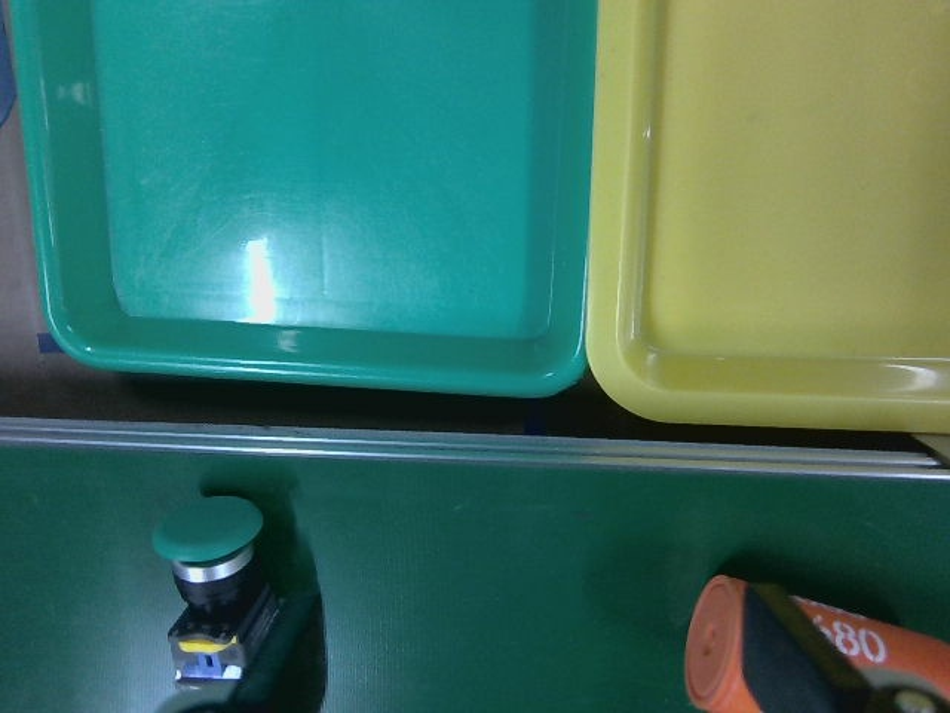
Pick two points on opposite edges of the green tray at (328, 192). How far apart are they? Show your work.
Real size: about 24.1 cm
Edges: (33, 197), (587, 197)
Apparent size = 587 - 33 = 554 px
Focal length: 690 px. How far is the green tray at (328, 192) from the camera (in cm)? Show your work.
Distance = focal length * real size / apparent size = 690 * 24.1 / 554 = 30.0 cm
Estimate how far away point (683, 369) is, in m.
0.295
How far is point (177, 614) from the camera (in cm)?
28.6
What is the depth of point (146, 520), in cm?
27.8
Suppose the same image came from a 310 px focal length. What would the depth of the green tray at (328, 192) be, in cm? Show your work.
Distance = focal length * real size / apparent size = 310 * 24.1 / 554 = 13.5 cm
